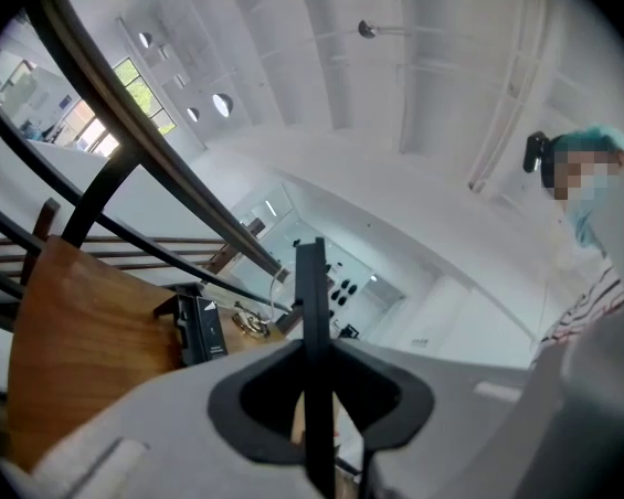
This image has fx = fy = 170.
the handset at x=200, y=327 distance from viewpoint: 31.3 cm
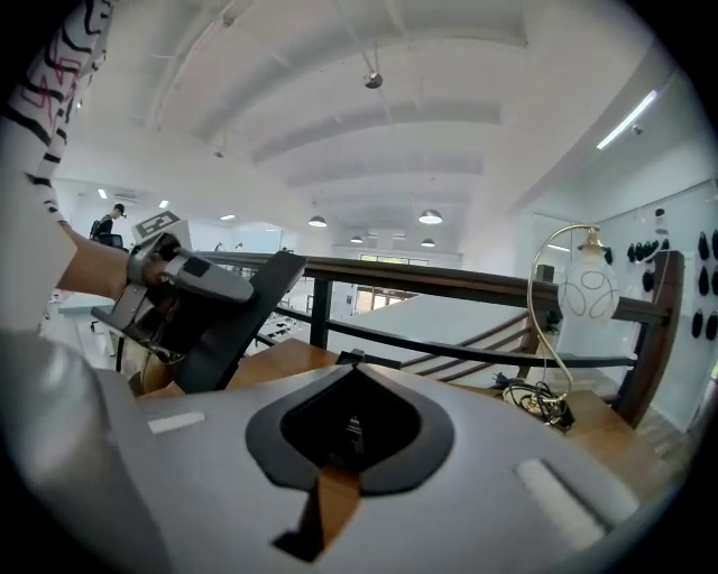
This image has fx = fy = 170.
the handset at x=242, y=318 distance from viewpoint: 14.1 cm
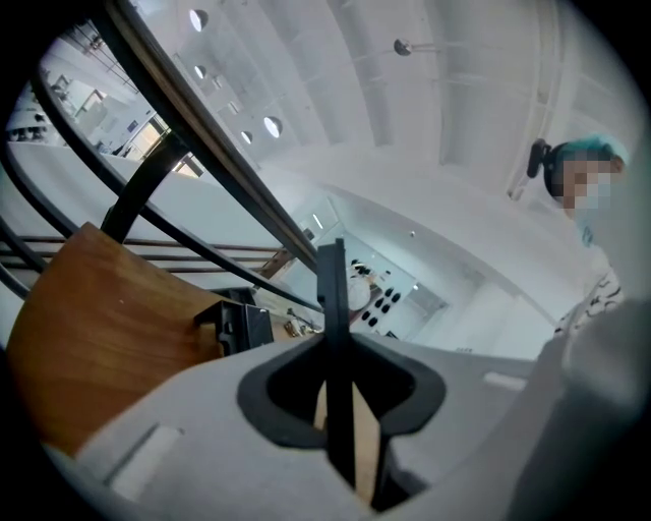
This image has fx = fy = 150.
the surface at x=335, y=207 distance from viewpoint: 413.7 cm
